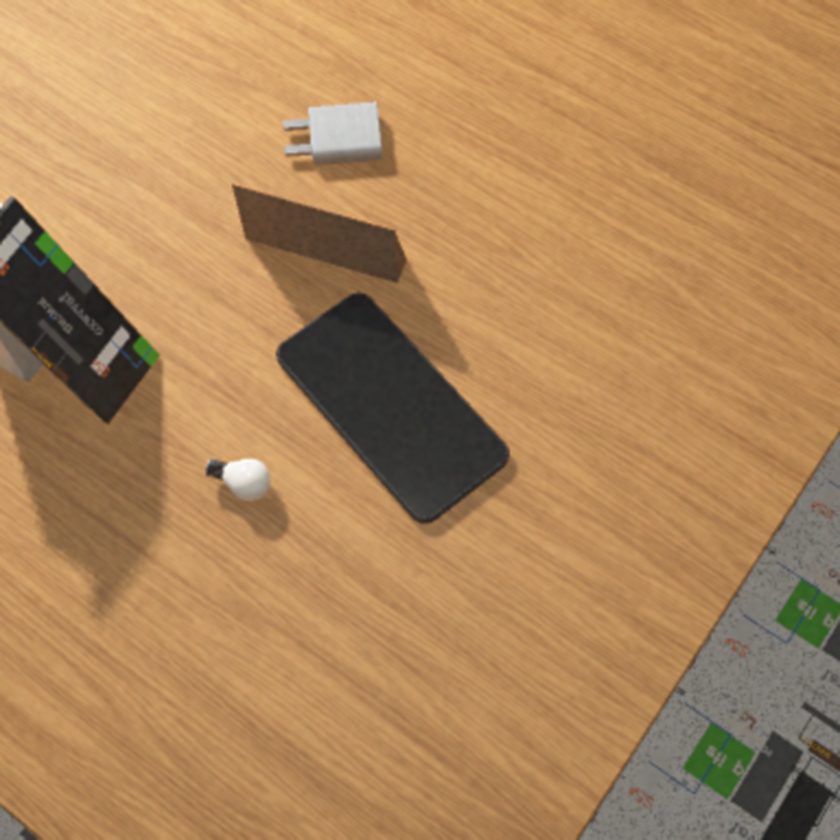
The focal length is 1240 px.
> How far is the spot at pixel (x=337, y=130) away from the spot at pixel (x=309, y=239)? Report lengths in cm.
10
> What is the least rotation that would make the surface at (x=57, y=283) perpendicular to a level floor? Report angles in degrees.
29
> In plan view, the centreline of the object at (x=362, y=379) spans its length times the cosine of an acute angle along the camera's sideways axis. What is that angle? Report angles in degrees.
51
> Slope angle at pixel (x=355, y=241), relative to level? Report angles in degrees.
90
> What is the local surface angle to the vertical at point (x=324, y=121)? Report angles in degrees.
90
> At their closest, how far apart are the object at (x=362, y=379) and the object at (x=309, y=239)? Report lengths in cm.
2
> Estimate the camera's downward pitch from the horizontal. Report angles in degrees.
66
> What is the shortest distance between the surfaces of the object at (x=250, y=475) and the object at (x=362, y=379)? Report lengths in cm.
5
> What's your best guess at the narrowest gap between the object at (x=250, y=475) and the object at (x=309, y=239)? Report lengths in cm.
15
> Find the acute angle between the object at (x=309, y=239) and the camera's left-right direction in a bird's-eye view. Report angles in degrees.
19
